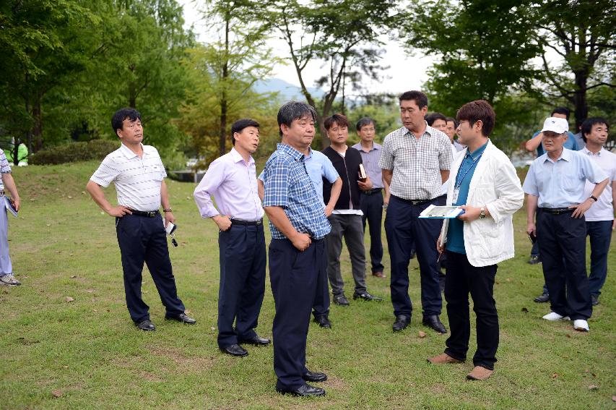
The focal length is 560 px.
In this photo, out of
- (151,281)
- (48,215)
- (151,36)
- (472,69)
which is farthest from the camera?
(151,36)

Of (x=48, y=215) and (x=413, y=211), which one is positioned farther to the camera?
(x=48, y=215)

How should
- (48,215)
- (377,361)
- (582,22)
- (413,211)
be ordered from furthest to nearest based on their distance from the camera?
1. (48,215)
2. (582,22)
3. (413,211)
4. (377,361)

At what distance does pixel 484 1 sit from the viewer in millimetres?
16031

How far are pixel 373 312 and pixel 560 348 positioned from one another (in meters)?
2.10

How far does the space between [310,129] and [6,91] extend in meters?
19.5

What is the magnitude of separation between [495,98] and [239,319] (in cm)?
1518

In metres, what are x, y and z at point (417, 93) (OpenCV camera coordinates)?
(1.15, -1.17, 5.89)

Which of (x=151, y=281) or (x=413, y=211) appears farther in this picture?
(x=151, y=281)

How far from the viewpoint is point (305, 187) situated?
164 inches

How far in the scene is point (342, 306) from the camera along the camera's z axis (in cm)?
700

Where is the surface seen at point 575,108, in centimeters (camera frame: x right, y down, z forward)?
(896, -321, 1870)

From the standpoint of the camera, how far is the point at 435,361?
5086 mm

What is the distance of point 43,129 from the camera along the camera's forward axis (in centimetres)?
2530

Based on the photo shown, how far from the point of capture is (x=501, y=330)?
6105mm

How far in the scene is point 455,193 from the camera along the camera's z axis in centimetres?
495

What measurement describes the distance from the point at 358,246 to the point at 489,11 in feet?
37.8

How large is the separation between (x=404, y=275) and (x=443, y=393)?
188 centimetres

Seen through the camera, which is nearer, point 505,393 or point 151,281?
point 505,393

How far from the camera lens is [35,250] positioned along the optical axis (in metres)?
9.90

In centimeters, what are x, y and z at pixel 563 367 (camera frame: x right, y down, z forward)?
(229, 145, 500)

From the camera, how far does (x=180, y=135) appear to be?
115 ft

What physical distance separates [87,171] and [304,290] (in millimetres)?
16199
